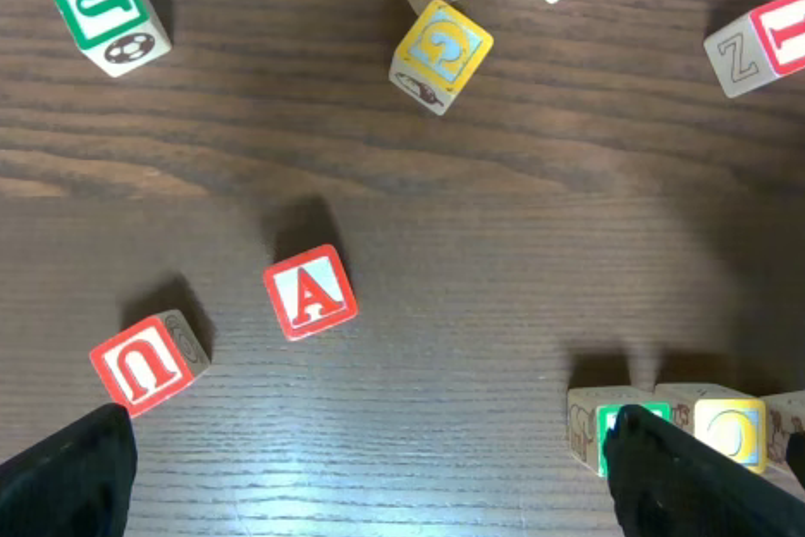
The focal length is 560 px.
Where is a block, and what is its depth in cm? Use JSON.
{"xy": [105, 7], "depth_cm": 21.6}
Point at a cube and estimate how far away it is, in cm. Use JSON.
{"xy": [594, 403], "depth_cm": 22.5}
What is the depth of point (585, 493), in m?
0.25
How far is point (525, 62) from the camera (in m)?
0.26
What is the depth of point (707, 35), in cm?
26.0
